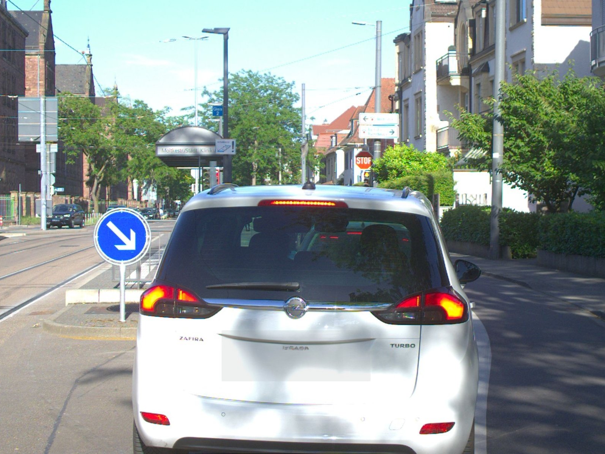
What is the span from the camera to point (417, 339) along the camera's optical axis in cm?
624

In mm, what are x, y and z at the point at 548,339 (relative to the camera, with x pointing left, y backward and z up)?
(-2903, -15364, -1321)

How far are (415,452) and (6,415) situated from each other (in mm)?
4160

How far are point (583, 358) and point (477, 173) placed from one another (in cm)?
3273

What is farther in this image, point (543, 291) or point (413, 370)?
point (543, 291)

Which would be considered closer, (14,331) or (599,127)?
(14,331)

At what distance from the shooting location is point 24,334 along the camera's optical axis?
1502cm

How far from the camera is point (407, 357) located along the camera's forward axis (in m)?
6.23

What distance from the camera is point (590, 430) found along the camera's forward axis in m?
9.32

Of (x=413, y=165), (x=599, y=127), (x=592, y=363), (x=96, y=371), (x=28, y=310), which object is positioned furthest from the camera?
(x=413, y=165)

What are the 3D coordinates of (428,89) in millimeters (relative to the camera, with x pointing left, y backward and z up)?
(-6821, -70145, 7367)

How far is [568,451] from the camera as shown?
8.44 m

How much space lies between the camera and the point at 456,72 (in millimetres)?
65205

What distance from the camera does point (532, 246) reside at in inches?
1346

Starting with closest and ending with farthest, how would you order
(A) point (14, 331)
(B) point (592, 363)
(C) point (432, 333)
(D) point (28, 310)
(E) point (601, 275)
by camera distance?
(C) point (432, 333) → (B) point (592, 363) → (A) point (14, 331) → (D) point (28, 310) → (E) point (601, 275)

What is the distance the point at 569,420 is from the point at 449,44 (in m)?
58.5

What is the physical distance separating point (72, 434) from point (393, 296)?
307cm

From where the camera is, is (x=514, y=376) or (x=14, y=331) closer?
(x=514, y=376)

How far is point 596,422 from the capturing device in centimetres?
966

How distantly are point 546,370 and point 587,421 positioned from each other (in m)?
2.90

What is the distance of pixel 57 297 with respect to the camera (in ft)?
67.6

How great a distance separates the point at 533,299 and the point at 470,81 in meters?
42.8

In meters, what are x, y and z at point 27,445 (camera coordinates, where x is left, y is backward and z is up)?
(1.74, -8.18, -1.37)
